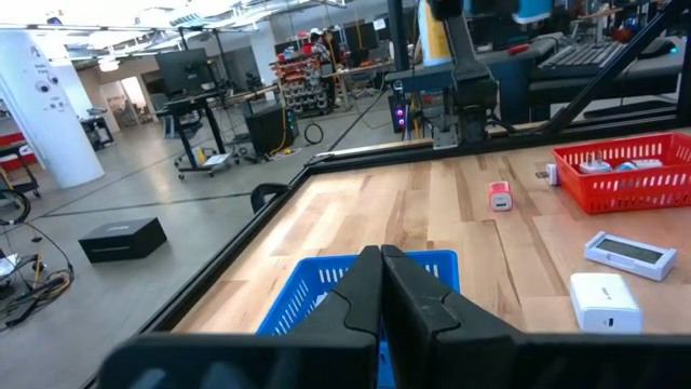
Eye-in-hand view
Question: At what distance from the camera does the spot at (528, 260) appear?
Answer: The spot at (528, 260) sits about 37 cm away.

Question: Say whether the spot at (619, 323) is located less than 10 cm from the camera that shot this. (Y/N)
Answer: N.

Question: For this image, is the spot at (45, 265) less than 400 cm away from the camera? (Y/N)
Answer: Y.

Question: Between the spot at (110, 61) and the spot at (231, 291), what's closest to the camera?
Answer: The spot at (231, 291) sits closer.

Question: Is the spot at (330, 29) nearer the camera than the spot at (147, 133), or is it the reverse?
Answer: It's the spot at (330, 29).

